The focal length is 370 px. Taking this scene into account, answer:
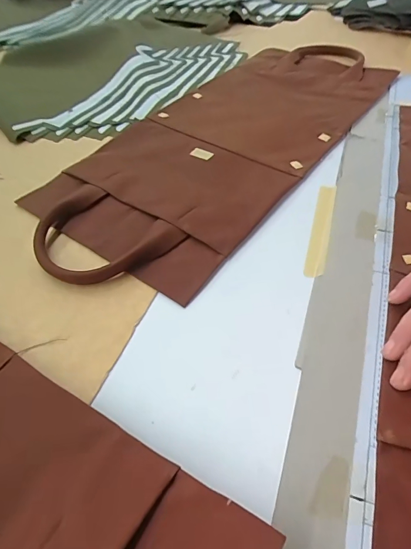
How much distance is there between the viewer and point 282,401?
0.833 feet

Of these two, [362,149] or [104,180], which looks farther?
[362,149]

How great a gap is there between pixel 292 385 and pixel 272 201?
19.8 cm

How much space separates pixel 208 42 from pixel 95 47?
20.4 centimetres

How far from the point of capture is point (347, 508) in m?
0.212

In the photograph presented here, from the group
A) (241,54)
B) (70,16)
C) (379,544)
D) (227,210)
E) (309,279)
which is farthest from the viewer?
(70,16)

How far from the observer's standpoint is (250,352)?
0.918ft

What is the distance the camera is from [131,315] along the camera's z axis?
1.000 ft

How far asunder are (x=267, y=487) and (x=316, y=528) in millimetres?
32

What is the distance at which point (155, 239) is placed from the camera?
0.344m

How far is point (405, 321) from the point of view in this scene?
0.867 ft

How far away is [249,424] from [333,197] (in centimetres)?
25.5

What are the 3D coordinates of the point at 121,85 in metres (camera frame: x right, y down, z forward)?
(-0.127, -0.287, 0.564)

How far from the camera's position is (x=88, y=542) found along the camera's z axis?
18.6cm

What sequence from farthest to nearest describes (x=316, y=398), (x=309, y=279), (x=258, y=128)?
(x=258, y=128) → (x=309, y=279) → (x=316, y=398)

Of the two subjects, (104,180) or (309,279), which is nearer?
(309,279)

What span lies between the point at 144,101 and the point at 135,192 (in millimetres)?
205

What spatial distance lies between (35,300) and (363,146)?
0.411 m

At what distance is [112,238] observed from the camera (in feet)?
1.182

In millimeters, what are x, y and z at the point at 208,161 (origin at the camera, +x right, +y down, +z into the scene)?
(4, -132, 434)

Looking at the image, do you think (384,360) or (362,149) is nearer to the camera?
(384,360)

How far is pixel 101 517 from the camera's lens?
0.193m

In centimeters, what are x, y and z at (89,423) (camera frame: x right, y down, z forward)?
(-7.2, 9.2, 23.0)
